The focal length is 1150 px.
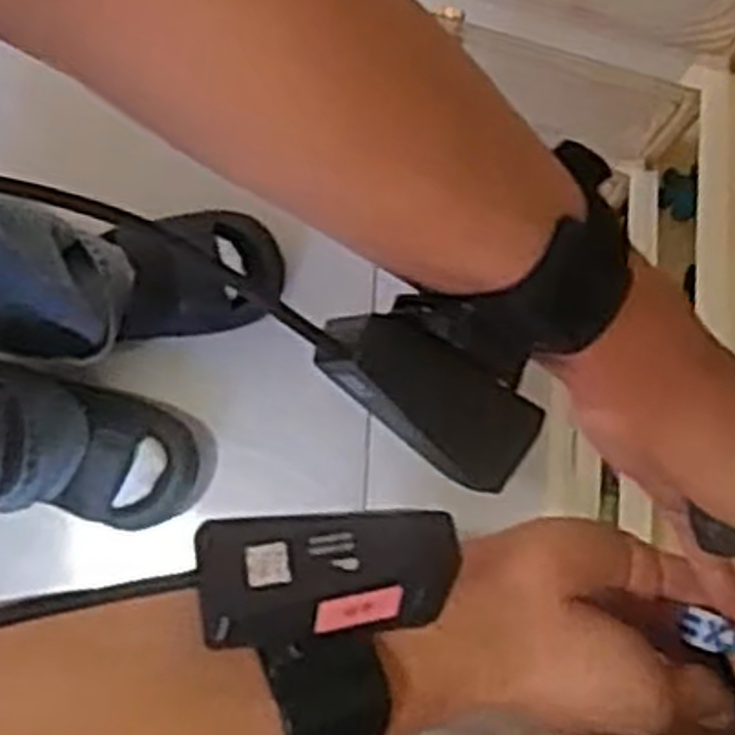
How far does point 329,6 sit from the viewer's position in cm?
26.7

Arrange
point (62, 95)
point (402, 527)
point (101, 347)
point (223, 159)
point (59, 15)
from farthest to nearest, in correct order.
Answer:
point (62, 95), point (101, 347), point (402, 527), point (223, 159), point (59, 15)

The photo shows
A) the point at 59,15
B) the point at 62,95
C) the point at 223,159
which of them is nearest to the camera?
the point at 59,15

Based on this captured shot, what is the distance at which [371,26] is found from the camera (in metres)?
0.27

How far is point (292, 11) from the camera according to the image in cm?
26.2

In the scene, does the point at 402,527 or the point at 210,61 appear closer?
the point at 210,61

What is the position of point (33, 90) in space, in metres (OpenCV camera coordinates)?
(-0.345, -0.288, 1.193)

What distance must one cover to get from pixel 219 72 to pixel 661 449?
0.20 m

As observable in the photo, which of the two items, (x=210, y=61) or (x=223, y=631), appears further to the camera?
(x=223, y=631)

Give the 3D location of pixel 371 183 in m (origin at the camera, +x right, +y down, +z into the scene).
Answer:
(0.001, -0.049, 0.302)

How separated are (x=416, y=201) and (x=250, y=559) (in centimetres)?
10.5

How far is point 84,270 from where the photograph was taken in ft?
3.46

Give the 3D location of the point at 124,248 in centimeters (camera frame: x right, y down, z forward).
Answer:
(-22.5, -11.2, 108.6)

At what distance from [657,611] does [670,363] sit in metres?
0.13

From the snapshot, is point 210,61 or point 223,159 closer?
point 210,61

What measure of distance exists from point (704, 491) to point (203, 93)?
22.1cm

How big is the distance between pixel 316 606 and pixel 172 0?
0.16m

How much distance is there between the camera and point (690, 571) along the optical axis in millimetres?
465

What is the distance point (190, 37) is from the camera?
0.26 metres

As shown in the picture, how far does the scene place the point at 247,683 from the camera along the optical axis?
0.34m

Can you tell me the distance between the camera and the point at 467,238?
1.060 feet

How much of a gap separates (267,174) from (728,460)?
18.7cm

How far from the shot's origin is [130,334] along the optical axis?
1.12 m
